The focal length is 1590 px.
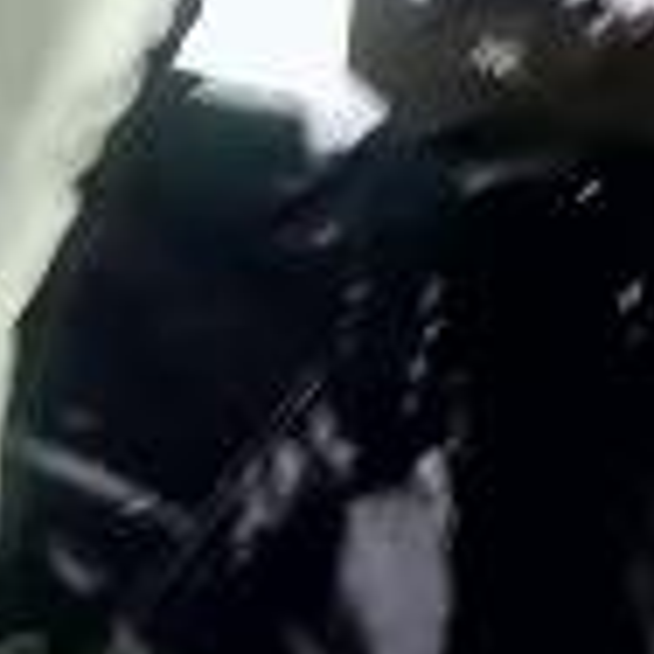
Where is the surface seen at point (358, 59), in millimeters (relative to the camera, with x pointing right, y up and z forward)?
(7, 57, 346)

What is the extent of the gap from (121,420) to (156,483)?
0.017 metres

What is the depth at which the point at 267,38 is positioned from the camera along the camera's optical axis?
0.349 metres

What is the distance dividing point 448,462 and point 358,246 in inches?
2.09

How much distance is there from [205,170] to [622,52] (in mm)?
94

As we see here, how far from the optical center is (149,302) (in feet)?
1.210

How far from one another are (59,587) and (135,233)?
9.4 centimetres

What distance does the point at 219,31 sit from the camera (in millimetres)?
351

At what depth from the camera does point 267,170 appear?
0.355 meters

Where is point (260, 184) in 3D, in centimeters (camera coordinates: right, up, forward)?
(-1.5, 3.1, 35.6)

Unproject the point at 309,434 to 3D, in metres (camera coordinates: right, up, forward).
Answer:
(-0.004, -0.025, 0.368)

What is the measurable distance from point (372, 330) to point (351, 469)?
0.034 m

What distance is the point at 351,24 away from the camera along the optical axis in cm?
34.4

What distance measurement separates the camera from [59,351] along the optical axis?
377 millimetres

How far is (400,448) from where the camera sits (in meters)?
0.364

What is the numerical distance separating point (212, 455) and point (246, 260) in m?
0.048

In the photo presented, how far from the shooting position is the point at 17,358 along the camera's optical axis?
38.0cm

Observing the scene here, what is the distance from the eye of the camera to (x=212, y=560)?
0.382m
